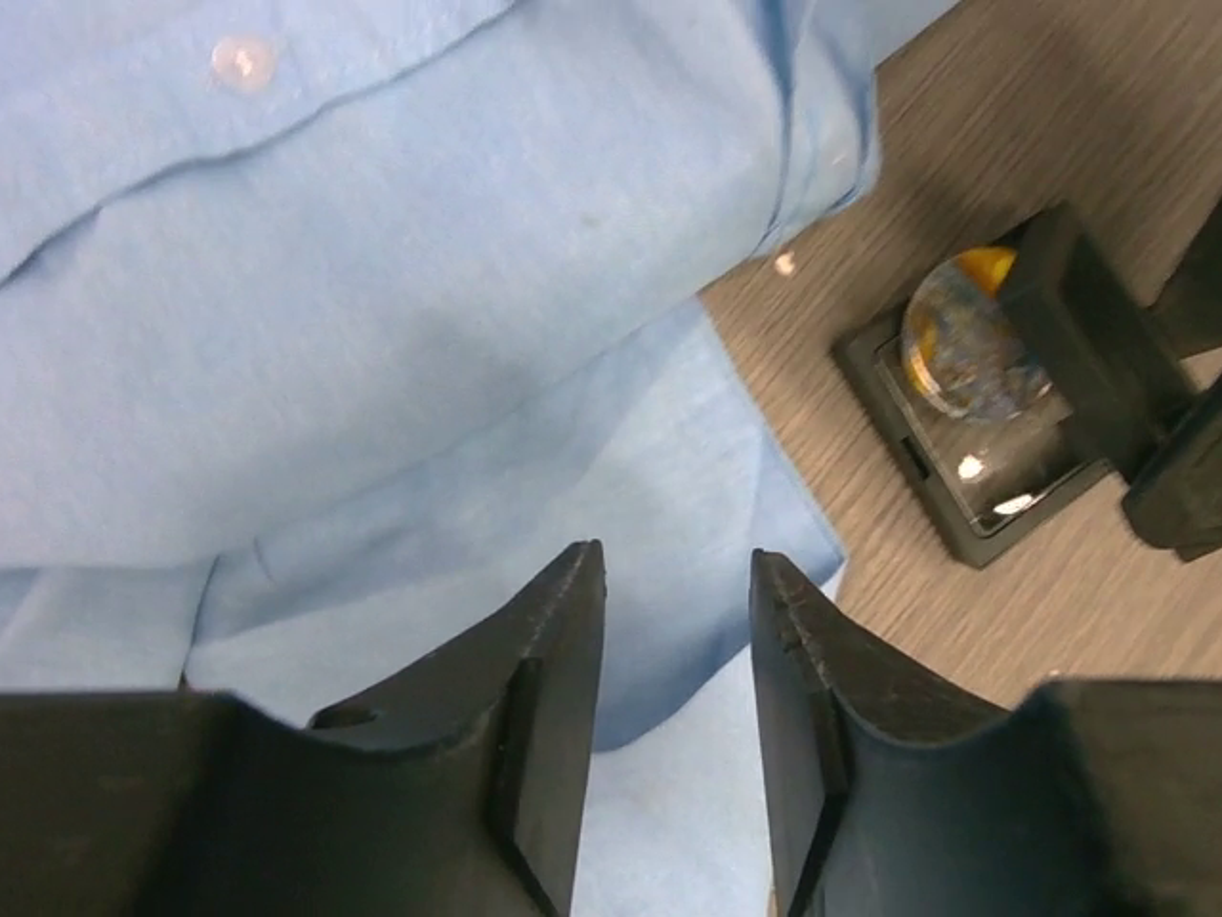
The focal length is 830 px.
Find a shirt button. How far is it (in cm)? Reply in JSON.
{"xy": [239, 58], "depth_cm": 16.2}
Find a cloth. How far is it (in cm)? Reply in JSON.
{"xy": [302, 239], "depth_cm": 16.0}
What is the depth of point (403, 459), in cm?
17.4
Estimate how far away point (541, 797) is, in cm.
8.2
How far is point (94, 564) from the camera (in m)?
0.15
